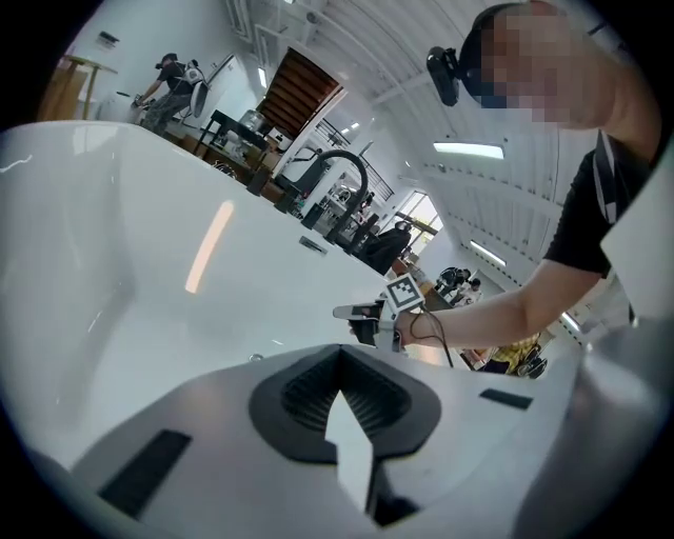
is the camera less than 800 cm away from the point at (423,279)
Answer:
Yep.
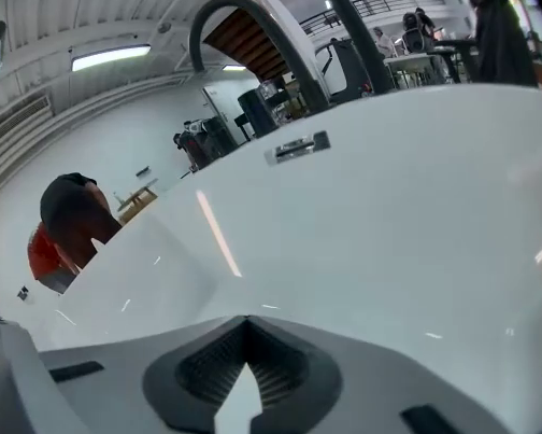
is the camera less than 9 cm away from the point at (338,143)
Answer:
Nope.
